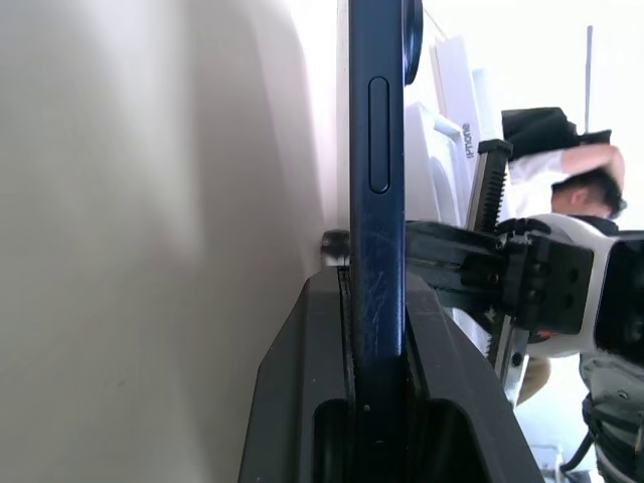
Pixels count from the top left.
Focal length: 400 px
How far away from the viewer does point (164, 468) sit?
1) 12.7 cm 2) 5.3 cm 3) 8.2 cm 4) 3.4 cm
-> 3) 8.2 cm
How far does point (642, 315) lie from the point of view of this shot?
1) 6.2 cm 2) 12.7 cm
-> 2) 12.7 cm
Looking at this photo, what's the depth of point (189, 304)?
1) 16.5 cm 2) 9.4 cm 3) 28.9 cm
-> 2) 9.4 cm
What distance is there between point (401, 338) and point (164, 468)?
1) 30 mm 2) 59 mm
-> 2) 59 mm
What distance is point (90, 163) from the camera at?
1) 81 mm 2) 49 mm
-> 1) 81 mm
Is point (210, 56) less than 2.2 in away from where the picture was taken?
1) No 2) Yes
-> 1) No
